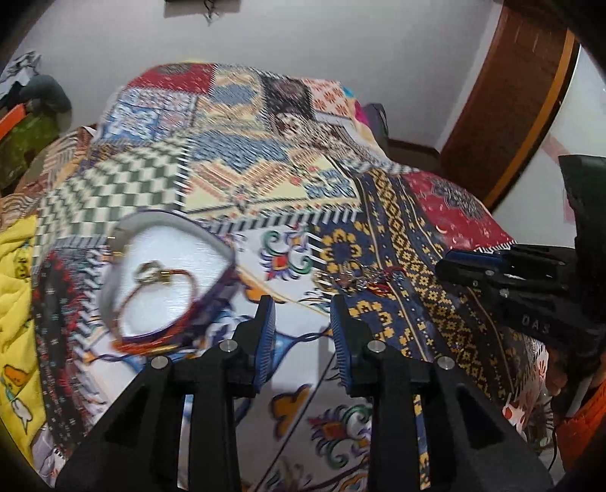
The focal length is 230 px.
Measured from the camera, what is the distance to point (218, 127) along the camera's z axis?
0.422 m

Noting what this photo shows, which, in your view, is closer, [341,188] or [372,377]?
[372,377]

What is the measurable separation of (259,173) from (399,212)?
15.8cm

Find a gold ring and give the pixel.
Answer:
(149, 271)

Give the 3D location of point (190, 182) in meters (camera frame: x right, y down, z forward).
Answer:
(-0.108, -0.059, 0.197)

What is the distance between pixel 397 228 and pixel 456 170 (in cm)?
196.1

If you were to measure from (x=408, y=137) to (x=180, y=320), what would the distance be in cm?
215.3

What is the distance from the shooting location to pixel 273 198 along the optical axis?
0.203 meters

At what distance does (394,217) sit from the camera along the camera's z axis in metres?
0.241

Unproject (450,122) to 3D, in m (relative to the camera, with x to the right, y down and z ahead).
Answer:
(1.351, -1.122, 1.620)

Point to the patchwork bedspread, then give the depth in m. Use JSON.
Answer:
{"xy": [242, 162], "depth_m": 0.218}

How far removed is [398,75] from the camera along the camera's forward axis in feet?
4.048

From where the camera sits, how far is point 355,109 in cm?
65.4

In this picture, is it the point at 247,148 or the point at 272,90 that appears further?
the point at 272,90

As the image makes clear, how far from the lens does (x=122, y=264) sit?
129 mm

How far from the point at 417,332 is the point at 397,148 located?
1.962 m

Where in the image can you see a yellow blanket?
(14, 302)

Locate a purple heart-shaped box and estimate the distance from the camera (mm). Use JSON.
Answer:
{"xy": [114, 273], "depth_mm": 118}

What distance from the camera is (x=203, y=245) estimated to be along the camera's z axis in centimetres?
15.2

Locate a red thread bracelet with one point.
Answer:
[159, 302]

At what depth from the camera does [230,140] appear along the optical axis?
244 mm

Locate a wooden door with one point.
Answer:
(507,98)
